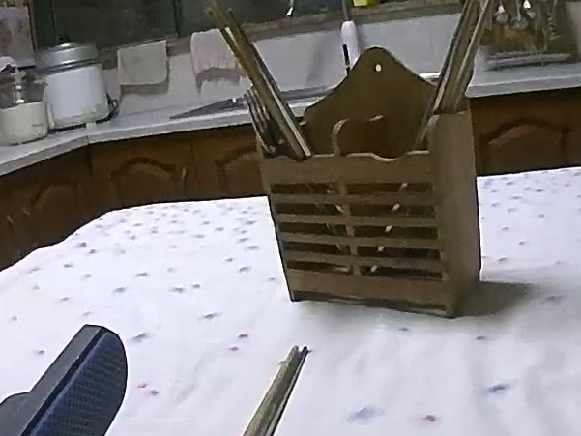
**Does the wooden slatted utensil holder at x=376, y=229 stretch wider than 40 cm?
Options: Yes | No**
No

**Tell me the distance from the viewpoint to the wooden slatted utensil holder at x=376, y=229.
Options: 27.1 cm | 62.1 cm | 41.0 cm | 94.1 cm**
41.0 cm

